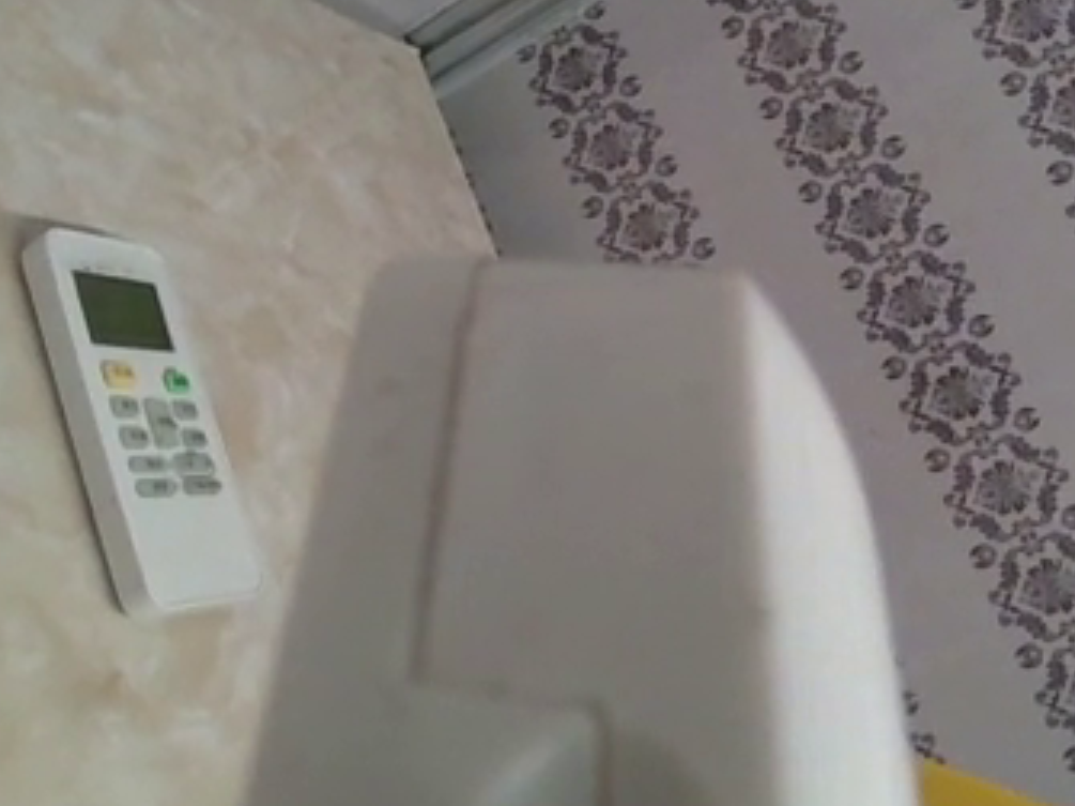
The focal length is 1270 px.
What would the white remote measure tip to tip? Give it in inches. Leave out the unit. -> 5.1
